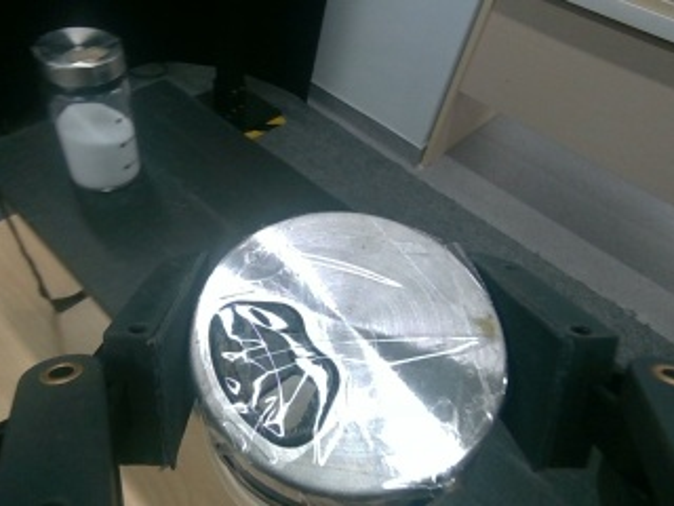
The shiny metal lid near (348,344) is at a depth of 0.082 m.
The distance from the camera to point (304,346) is 0.080 m.
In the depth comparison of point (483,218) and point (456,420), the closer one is point (456,420).
